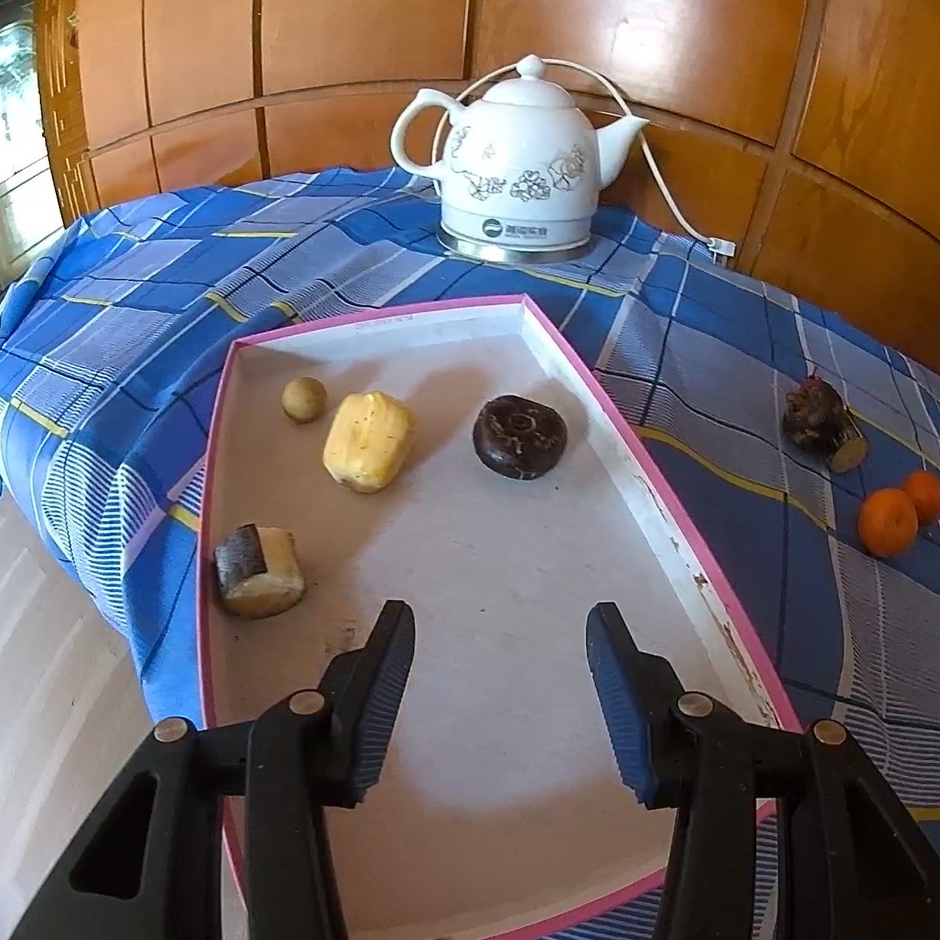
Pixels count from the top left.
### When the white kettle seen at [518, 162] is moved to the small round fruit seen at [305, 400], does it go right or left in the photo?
left

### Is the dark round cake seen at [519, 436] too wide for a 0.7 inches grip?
yes

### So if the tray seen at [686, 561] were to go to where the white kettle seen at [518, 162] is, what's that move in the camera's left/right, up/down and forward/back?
left by 2.4 inches, up by 11.6 inches and forward by 5.4 inches

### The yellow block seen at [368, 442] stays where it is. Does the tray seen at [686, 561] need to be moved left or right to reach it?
left

